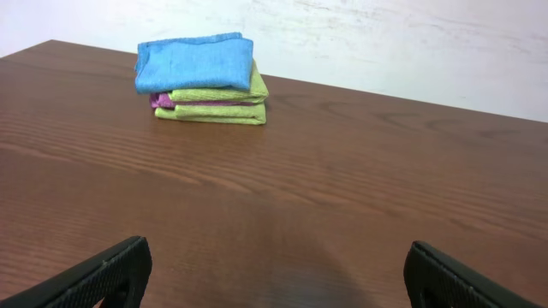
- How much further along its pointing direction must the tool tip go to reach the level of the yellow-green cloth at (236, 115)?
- roughly 34.2cm
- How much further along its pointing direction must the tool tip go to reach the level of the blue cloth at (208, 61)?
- roughly 35.7cm
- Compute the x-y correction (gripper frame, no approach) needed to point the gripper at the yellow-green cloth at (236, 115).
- left 6.1cm / down 6.2cm
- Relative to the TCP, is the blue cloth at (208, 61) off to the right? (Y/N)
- N
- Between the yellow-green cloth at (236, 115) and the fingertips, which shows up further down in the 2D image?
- the fingertips
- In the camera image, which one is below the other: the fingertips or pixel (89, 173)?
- the fingertips
